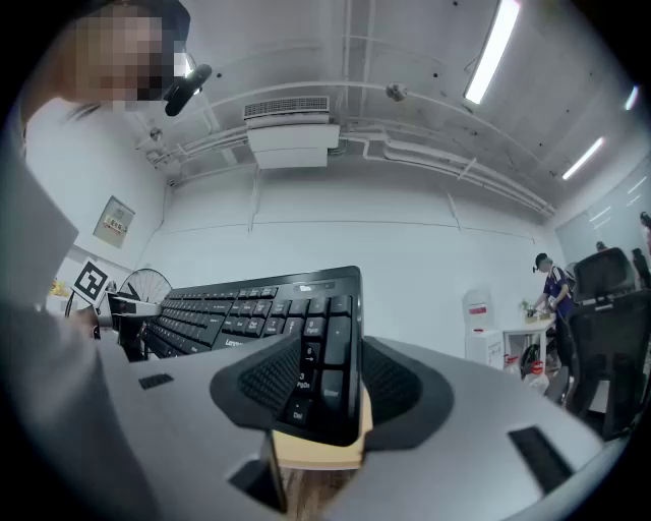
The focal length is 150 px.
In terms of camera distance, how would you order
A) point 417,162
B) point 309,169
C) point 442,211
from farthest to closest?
point 309,169, point 442,211, point 417,162

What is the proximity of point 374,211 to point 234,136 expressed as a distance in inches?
77.95

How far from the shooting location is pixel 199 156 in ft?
5.127

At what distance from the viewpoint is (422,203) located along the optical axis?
1720 millimetres

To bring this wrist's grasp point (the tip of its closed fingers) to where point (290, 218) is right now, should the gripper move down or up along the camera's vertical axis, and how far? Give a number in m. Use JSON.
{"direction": "up", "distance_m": 0.533}

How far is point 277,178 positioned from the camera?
1929 mm

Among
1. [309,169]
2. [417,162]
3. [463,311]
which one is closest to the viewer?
[463,311]

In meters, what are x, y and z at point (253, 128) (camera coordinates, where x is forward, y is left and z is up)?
(1.257, 0.782, 1.429)

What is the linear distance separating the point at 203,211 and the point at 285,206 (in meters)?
1.230

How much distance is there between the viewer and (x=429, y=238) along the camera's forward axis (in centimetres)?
152.3

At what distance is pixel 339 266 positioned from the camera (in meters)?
1.426

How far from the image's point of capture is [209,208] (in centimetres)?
177.6

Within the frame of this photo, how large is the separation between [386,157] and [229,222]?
1984mm

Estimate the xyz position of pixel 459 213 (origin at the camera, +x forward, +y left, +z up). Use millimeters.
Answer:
(1663, -1815, 658)

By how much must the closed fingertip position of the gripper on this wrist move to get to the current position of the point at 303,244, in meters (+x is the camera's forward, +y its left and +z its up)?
(1.413, 0.221, 0.218)

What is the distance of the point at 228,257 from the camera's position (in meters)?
1.485

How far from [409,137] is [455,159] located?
0.608 meters

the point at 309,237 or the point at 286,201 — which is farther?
the point at 286,201

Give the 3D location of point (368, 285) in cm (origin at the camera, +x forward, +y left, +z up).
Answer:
(134.8, -38.2, -21.9)

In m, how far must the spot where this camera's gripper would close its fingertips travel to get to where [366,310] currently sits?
1.268

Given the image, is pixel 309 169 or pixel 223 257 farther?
pixel 309 169

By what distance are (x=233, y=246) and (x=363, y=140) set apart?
180.5 cm

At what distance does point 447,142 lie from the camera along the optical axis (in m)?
1.356

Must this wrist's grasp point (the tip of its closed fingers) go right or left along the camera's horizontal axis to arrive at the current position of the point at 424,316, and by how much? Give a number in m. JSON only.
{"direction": "right", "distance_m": 0.904}

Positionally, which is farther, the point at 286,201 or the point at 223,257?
the point at 286,201

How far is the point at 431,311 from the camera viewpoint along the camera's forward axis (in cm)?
123.3

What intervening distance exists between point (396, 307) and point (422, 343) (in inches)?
16.23
